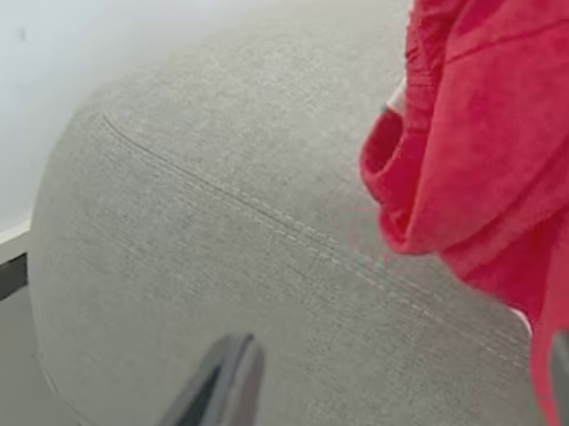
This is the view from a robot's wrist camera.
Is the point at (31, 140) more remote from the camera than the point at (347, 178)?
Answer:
yes
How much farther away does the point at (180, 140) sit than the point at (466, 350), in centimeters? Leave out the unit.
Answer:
9.3
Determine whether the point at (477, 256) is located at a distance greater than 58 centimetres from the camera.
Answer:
no
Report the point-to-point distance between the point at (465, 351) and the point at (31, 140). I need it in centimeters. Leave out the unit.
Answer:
51.5
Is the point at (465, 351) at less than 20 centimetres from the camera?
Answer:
no
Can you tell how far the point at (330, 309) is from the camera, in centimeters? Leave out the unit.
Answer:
34.7
